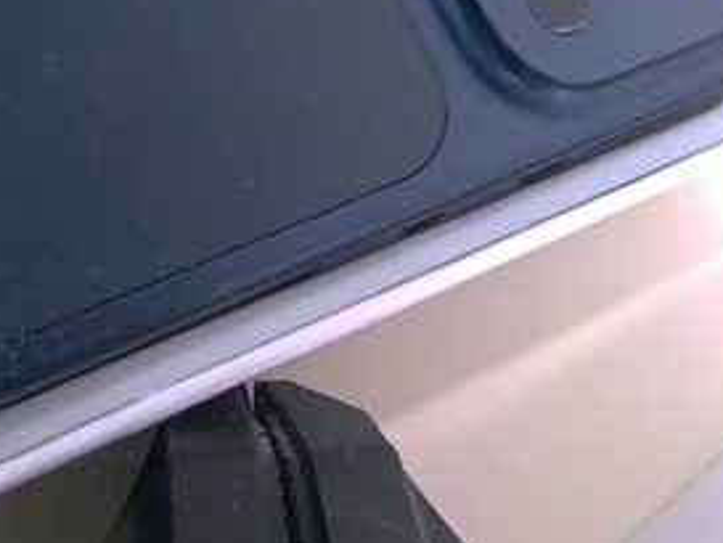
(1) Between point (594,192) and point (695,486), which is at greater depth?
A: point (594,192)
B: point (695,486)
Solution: B
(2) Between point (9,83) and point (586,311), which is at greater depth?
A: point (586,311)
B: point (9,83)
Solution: A
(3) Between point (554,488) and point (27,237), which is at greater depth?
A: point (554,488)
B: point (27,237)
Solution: A
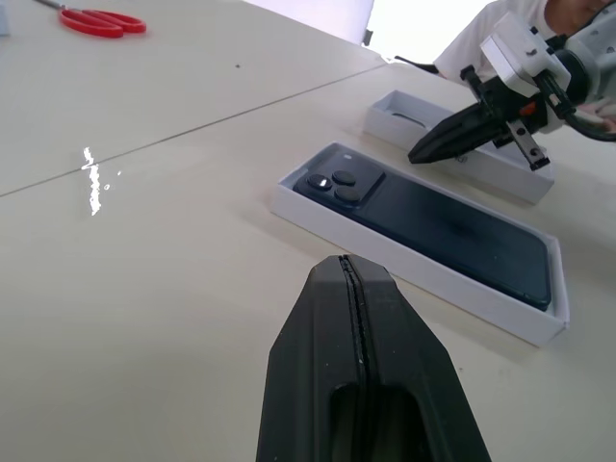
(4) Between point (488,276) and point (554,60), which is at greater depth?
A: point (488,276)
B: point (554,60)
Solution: B
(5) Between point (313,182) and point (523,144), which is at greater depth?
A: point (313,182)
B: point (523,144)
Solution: B
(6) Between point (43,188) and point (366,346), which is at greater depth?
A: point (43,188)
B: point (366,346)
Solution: A
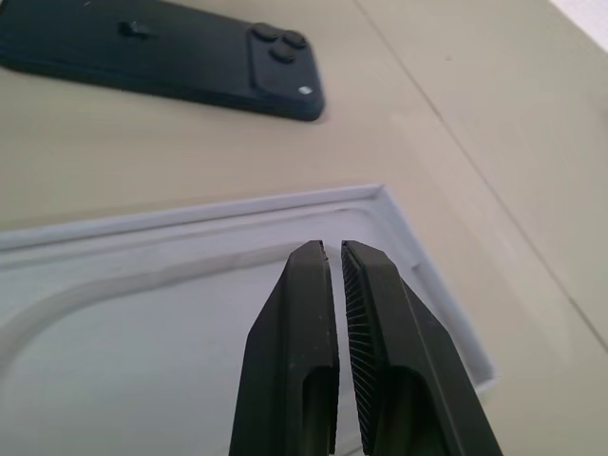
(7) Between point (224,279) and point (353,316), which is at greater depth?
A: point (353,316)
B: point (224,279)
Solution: B
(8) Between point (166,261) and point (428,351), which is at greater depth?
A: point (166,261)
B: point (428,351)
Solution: A
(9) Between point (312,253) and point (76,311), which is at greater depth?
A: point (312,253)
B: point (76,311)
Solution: B
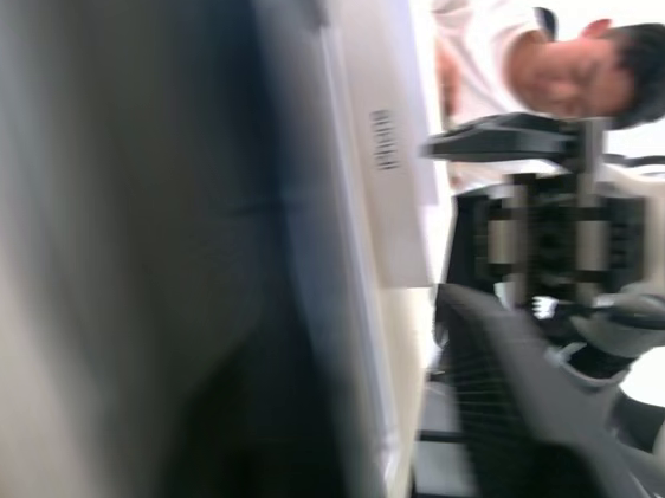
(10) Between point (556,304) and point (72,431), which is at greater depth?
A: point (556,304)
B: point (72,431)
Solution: A
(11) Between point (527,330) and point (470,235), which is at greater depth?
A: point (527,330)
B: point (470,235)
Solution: B
